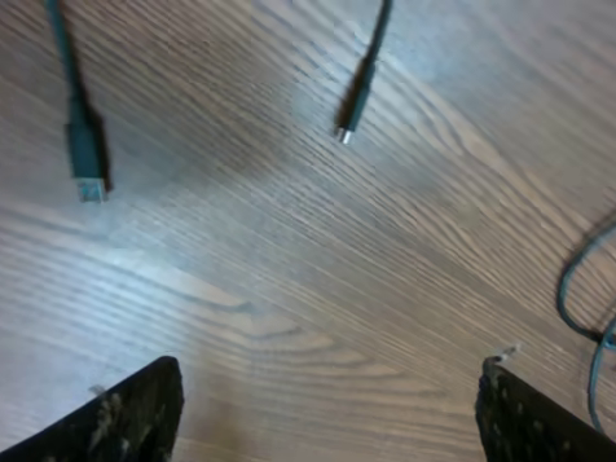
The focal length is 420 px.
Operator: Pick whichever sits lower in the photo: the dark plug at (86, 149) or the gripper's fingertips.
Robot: the gripper's fingertips
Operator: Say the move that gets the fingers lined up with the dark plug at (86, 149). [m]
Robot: 0.12 meters left, 0.02 meters up
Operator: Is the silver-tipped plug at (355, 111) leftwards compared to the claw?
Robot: no
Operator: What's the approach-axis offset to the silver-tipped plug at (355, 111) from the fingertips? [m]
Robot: 0.15 meters
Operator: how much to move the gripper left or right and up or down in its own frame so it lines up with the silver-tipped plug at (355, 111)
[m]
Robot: 0.01 meters right, 0.03 meters up
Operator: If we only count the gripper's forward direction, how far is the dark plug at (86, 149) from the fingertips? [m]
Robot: 0.12 meters
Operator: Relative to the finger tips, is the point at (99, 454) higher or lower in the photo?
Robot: lower
